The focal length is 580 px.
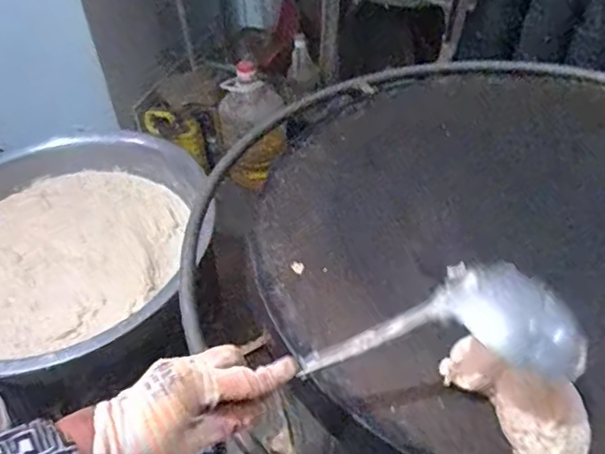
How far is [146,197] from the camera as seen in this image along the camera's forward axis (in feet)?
3.618

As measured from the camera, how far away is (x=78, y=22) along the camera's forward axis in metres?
1.524

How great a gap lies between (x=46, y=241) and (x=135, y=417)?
75.9cm

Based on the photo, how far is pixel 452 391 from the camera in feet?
1.726

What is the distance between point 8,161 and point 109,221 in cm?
23.1

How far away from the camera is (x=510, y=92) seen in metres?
0.834

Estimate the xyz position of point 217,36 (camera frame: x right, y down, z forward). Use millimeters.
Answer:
(-251, -556, 1684)

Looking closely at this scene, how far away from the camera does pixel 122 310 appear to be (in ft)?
2.859

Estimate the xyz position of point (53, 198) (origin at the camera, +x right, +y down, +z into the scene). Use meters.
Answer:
(-0.487, -0.056, 1.095)

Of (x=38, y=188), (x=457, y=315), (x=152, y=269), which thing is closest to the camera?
(x=457, y=315)

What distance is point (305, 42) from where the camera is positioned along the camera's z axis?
1.433 meters

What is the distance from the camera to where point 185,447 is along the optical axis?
1.337 ft

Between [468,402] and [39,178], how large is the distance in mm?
925

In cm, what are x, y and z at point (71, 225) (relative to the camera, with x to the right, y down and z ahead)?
(-44.6, -0.4, 108.3)

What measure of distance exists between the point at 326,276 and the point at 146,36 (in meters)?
1.266

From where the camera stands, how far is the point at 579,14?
123.1cm

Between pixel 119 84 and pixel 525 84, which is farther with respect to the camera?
pixel 119 84

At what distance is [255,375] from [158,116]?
120.7cm

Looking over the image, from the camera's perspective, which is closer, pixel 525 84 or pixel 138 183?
pixel 525 84

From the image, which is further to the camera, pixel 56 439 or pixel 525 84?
pixel 525 84

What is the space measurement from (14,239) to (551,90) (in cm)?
94.0

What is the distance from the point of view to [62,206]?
3.584 ft

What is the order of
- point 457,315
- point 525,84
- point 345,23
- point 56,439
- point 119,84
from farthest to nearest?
1. point 119,84
2. point 345,23
3. point 525,84
4. point 457,315
5. point 56,439
